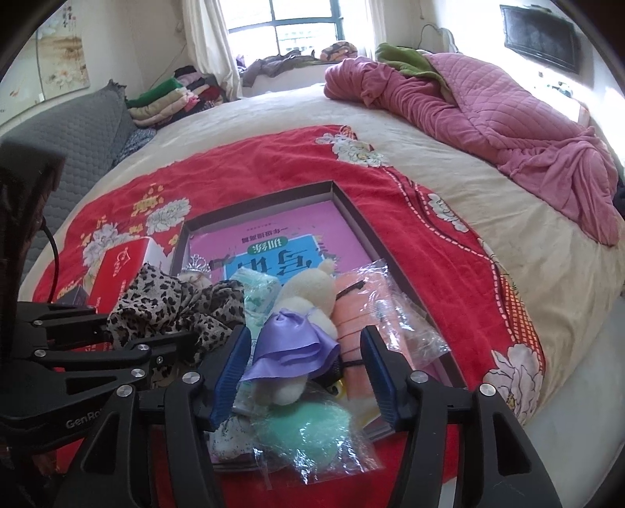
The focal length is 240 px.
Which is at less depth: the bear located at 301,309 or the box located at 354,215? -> the bear
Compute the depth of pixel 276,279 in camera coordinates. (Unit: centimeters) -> approximately 22.4 cm
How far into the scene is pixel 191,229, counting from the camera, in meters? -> approximately 0.314 m
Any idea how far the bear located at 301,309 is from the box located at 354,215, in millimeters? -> approximately 181 mm
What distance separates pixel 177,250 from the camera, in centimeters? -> approximately 27.6 cm
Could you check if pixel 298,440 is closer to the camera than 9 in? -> yes
